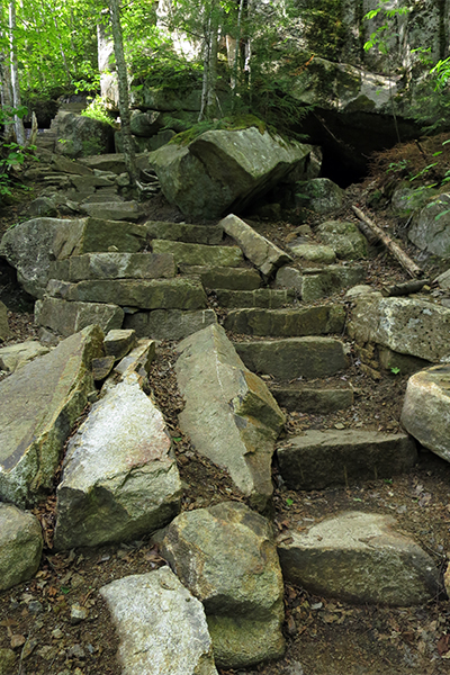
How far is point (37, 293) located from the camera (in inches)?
254

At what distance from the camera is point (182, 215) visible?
7.93 meters

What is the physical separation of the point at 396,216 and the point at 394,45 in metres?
4.89

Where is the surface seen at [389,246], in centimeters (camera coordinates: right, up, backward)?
(263, 144, -661)

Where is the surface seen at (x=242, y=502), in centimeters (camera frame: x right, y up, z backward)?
(13, -118, -298)

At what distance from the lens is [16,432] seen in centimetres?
297

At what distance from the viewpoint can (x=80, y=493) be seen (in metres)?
2.58

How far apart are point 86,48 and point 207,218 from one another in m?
15.4

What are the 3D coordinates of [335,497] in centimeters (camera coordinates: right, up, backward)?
(96, -138, -358)

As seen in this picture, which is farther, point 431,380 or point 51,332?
point 51,332

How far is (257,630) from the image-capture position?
8.05 feet

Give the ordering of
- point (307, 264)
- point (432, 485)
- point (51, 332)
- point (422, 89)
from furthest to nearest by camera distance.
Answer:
1. point (422, 89)
2. point (307, 264)
3. point (51, 332)
4. point (432, 485)

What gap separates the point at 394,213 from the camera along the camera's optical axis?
7.20 m

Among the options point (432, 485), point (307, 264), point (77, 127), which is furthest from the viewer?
point (77, 127)

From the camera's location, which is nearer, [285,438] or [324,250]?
[285,438]

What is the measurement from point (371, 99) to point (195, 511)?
9.53 metres

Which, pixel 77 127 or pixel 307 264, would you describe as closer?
pixel 307 264

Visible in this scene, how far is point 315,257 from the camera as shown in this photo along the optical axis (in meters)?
7.05

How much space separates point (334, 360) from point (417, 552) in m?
2.51

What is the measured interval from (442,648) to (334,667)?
0.67 meters

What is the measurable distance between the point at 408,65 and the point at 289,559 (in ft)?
33.4

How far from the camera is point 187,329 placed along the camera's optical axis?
527 cm

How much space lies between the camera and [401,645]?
2.58 m
